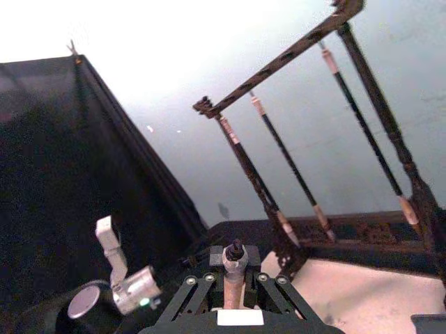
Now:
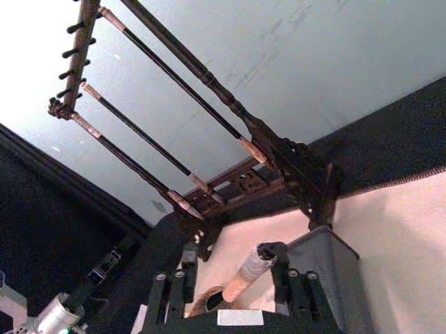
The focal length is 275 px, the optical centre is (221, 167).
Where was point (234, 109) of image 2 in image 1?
[407, 168]
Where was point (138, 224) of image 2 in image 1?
[194, 219]
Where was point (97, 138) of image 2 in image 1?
[235, 144]
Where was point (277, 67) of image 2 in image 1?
[427, 131]
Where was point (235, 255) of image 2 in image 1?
[327, 292]
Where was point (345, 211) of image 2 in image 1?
out of view
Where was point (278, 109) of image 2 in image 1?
hidden
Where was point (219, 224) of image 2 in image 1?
[307, 255]
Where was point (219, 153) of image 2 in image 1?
[318, 186]
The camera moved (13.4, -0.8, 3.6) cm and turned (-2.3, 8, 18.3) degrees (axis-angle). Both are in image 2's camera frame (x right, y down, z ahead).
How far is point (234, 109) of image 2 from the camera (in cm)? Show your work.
Same point in image 1: (407, 168)
Lens distortion: small
Corrected for the turn = (407, 168) rotated by (2.3, -8, -18.3) degrees = (347, 109)
Shift in x = 347 - 234 = 113 px
Pixels from centre = 347 - 221 = 126 px
Depth = (focal length * move right - pixels from centre * move ahead) / shift = (275 * 13.4 - 126 * 3.6) / 113 = (3685 - 453.6) / 113 = 3231.4 / 113 = 28.6 cm
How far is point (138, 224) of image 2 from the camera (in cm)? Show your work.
Same point in image 1: (194, 219)
Lens distortion: small
Corrected for the turn = (194, 219) rotated by (2.3, -8, -18.3) degrees = (172, 221)
Shift in x = 172 - 138 = 34 px
Pixels from centre = 172 - 221 = -49 px
Depth = (focal length * move right - pixels from centre * move ahead) / shift = (275 * 13.4 - (-49) * 3.6) / 34 = (3685 - (-176.4)) / 34 = 3861.4 / 34 = 113.6 cm
